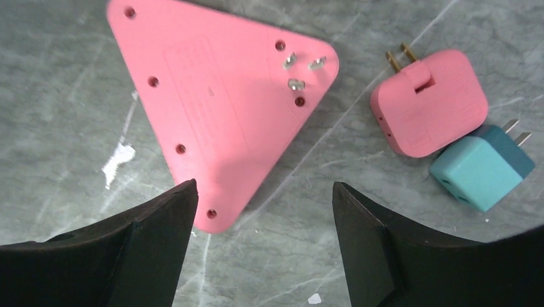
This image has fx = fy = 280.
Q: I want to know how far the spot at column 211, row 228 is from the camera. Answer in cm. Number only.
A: 17.6
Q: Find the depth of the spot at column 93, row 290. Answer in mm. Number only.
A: 66
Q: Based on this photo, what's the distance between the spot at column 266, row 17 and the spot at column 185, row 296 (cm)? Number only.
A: 21.1
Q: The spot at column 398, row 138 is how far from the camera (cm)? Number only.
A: 18.2
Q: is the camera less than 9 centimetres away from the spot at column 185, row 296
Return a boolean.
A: False
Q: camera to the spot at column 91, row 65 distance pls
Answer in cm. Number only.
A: 19.4
